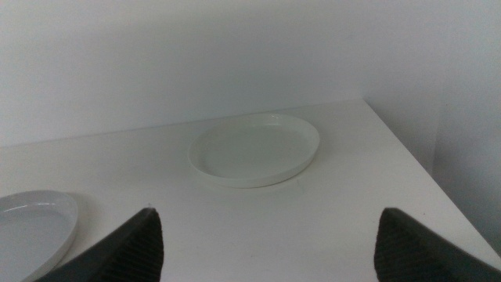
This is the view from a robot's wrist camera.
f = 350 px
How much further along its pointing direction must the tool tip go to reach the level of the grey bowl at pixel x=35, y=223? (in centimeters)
24.7 cm
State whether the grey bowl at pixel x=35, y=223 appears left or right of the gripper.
left
